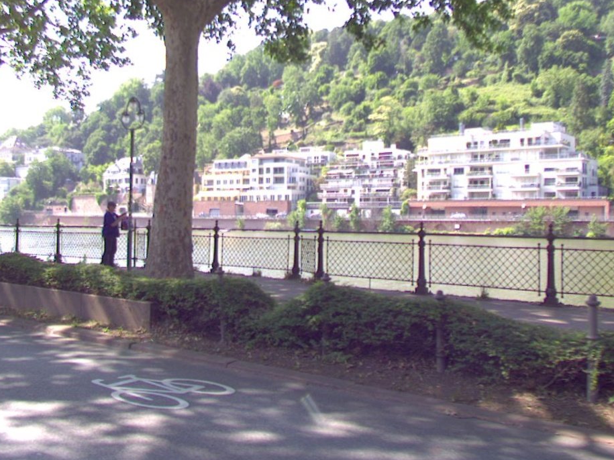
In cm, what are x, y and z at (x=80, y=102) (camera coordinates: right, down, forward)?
(-927, -504, 2645)

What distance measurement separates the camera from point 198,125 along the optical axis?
37.0ft

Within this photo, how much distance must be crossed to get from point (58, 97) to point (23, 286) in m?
18.0

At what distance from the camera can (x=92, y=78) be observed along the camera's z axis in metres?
25.9

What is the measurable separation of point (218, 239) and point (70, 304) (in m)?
7.29

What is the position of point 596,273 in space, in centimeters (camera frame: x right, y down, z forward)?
(442, 63, 1074)

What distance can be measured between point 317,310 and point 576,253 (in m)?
4.24

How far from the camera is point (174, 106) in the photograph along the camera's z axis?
11.1 metres

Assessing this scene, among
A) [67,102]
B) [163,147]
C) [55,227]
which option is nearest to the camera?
[163,147]

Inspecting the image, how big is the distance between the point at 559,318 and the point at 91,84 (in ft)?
70.0

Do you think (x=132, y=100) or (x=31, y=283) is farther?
(x=132, y=100)

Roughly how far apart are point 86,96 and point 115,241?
11.2 m

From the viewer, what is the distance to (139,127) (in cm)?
1411

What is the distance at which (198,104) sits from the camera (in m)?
11.4

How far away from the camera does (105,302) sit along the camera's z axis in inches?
347

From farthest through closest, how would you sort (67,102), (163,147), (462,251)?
(67,102)
(462,251)
(163,147)

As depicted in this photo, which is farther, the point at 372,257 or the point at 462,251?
the point at 372,257

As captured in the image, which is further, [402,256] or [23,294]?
[402,256]

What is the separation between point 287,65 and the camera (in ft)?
63.6

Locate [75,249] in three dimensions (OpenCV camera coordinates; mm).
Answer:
(-6656, 553, 18775)

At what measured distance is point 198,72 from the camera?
1137 centimetres

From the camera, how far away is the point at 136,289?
8.53 meters

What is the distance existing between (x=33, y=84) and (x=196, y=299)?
918 inches
